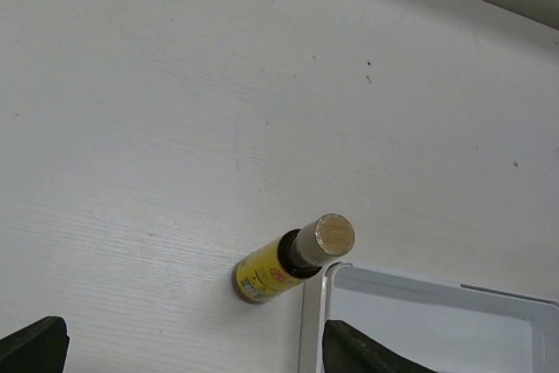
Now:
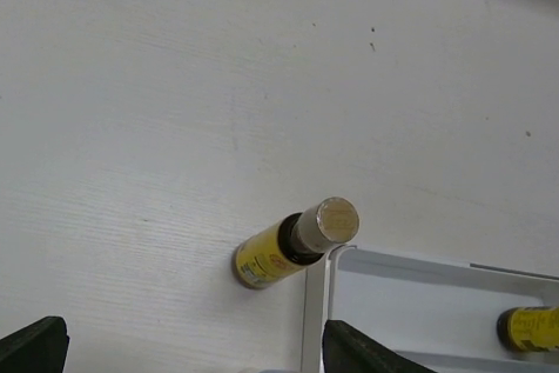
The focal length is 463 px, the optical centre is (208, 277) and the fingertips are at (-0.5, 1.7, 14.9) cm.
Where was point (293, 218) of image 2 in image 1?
[292, 233]
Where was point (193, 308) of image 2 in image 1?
[194, 320]
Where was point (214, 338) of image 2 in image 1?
[213, 350]
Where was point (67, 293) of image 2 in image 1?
[71, 302]
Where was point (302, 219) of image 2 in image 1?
[301, 234]
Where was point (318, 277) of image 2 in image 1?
[315, 293]
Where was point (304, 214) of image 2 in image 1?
[303, 230]
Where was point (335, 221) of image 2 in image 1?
[332, 236]
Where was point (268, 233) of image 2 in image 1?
[268, 248]
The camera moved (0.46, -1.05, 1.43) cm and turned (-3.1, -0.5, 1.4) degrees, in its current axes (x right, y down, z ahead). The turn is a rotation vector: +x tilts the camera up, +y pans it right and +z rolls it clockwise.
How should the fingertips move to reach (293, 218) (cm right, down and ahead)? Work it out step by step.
Same point in image 1: (292, 233)
Lens distortion: small
Without the rotation = (292, 233) rotated by (3.1, 0.5, -1.4) degrees = (295, 205)
Shift in y = 205 − 218 = -13 px
Pixels from centre = 205 − 277 = -72 px
Depth = (focal length × move down − pixels from centre × move ahead) / shift = (463 × (-1.05) − (-72) × 1.43) / (-13) = (-486.15 − (-102.96)) / (-13) = -383.19 / (-13) = 29.5 cm
Right of the camera = (x − centre x) × depth / focal length = (293 − 208) × 29.5 / 463 = 5.4 cm
Down from the camera = (y − centre y) × depth / focal length = (218 − 277) × 29.5 / 463 = -3.8 cm
From the fingertips = (right, down, depth) − fingertips = (5.4, -3.8, 29.5) − (-0.5, 1.7, 14.9) = (5.9, -5.5, 14.6) cm
Would closing now pinch that exact spot? no
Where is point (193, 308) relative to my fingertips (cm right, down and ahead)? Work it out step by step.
Same point in image 1: (194, 320)
Lens distortion: small
Without the rotation = (194, 320) rotated by (3.1, 0.5, -1.4) degrees = (199, 295)
Shift in y = 295 − 308 = -13 px
Pixels from centre = 295 − 277 = 18 px
Depth = (focal length × move down − pixels from centre × move ahead) / shift = (463 × (-1.05) − 18 × 1.43) / (-13) = (-486.15 − 25.74) / (-13) = -511.89 / (-13) = 39.4 cm
Right of the camera = (x − centre x) × depth / focal length = (193 − 208) × 39.4 / 463 = -1.3 cm
Down from the camera = (y − centre y) × depth / focal length = (308 − 277) × 39.4 / 463 = 2.6 cm
From the fingertips = (right, down, depth) − fingertips = (-1.3, 2.6, 39.4) − (-0.5, 1.7, 14.9) = (-0.8, 0.9, 24.5) cm
Would closing now pinch that exact spot? no
